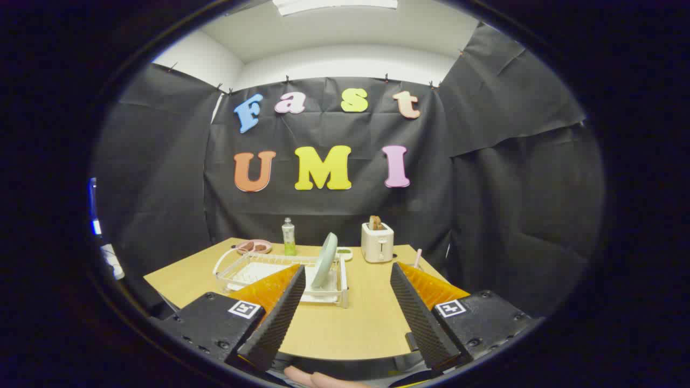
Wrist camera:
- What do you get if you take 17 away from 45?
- 28
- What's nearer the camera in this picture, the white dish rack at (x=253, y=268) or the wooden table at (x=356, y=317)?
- The wooden table.
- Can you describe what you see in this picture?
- A wooden table holds a dish rack, a bottle and a white toaster, with black curtains behind it and colourful letters spelling "Fast UMI".
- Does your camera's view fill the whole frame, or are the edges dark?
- The edges are dark.
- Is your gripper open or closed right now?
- My gripper is open.
